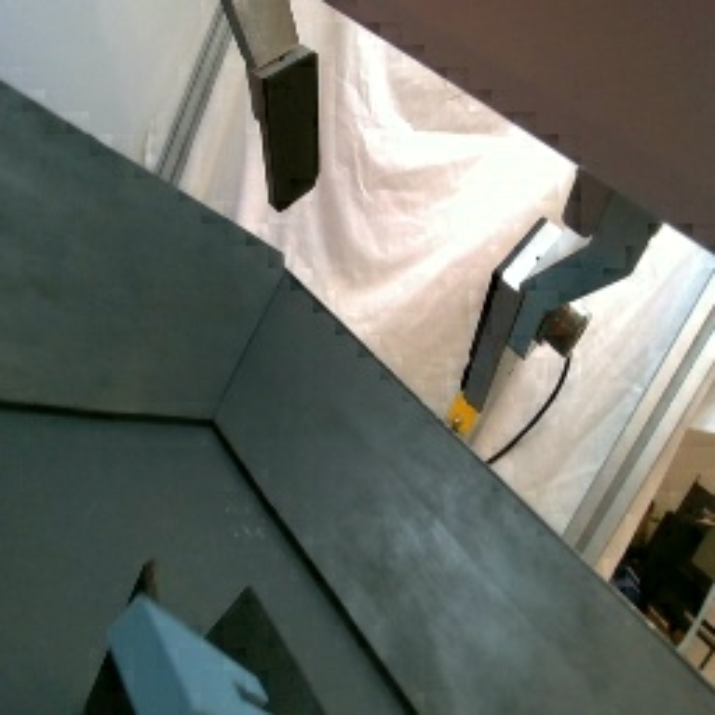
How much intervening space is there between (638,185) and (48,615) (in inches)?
12.60

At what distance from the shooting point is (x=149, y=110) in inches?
37.95

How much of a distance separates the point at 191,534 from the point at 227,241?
30.4 cm

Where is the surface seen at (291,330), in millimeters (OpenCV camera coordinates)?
(-78, -30, 598)

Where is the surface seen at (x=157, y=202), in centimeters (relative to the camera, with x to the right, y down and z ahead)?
(-21.4, -13.3, 48.7)

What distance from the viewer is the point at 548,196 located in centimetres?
59.9

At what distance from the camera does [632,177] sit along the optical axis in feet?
0.203

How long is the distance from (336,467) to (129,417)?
0.218m

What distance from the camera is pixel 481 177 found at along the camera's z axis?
65.4 centimetres

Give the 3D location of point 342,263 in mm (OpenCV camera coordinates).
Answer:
(-12, -123, 743)

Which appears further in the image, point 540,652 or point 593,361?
point 593,361

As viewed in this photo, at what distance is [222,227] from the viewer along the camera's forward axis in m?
0.568

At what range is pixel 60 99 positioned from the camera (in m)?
0.836

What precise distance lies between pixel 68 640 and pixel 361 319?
0.515 metres

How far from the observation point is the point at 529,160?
2.035 feet

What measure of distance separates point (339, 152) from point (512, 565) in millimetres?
576

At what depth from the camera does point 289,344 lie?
0.584 metres

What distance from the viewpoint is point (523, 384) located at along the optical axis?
0.582 meters

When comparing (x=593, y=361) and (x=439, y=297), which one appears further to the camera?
(x=439, y=297)

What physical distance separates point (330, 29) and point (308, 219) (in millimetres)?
279

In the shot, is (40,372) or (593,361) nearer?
(40,372)

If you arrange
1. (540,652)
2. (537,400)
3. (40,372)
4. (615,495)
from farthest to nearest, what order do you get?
(537,400), (615,495), (540,652), (40,372)

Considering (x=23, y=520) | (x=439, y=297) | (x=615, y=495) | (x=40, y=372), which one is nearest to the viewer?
(x=23, y=520)
